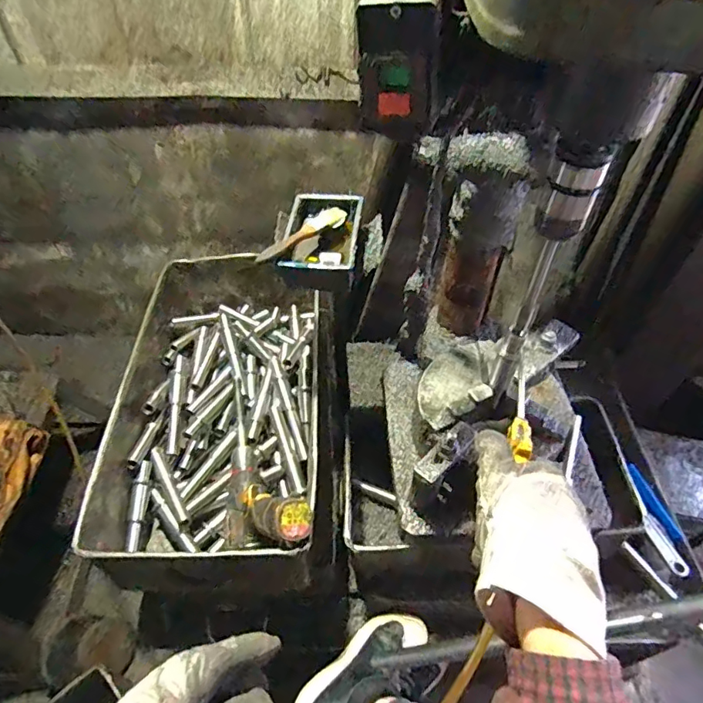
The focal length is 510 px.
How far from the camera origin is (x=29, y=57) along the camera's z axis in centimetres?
113.1

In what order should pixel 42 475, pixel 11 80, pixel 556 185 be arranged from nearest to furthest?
pixel 556 185 < pixel 11 80 < pixel 42 475

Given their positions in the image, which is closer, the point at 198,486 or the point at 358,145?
the point at 198,486

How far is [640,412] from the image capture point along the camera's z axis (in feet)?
4.313

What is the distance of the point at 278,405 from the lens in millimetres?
899

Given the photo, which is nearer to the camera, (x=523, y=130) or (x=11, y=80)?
(x=523, y=130)

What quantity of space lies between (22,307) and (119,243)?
1.731 feet

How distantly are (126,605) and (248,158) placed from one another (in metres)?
1.221

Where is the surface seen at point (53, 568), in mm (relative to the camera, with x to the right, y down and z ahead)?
(-848, 618, 1455)

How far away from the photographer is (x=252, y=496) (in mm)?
757

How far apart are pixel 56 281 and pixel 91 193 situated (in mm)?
453

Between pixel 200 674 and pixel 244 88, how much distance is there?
47.16 inches

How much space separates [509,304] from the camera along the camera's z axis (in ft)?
5.771

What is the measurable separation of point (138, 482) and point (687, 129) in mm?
1419

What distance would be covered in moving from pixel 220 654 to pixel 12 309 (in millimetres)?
1886

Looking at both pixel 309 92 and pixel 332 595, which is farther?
pixel 309 92

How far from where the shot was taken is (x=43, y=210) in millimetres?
1505

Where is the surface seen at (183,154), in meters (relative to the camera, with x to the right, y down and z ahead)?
(-0.453, -0.530, 1.375)

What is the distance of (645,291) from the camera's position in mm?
1325

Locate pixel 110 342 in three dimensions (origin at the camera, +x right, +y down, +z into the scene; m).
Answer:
(-0.962, -0.035, 2.040)

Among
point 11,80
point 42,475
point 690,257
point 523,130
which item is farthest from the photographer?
point 42,475

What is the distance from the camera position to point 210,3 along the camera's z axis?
106.7 centimetres

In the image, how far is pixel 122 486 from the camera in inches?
31.56
